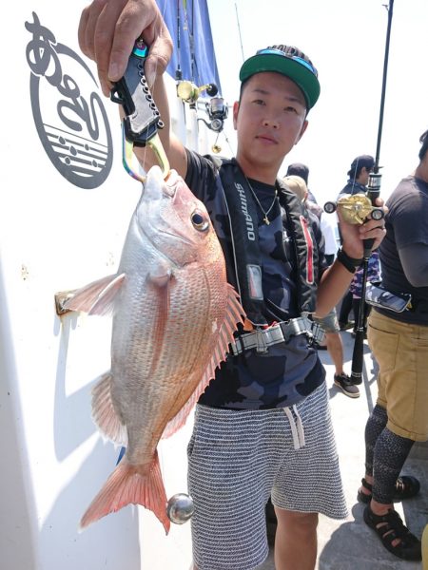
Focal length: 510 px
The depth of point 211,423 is 104.1 cm.
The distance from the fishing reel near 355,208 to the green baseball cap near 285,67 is 35.2 cm.
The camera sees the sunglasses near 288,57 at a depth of 107.4 cm.
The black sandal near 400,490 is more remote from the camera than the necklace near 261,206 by 54.0 cm.
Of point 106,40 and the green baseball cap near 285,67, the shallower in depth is point 106,40.
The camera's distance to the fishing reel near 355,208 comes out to 119.8 cm.
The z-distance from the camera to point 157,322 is 77.3 cm.
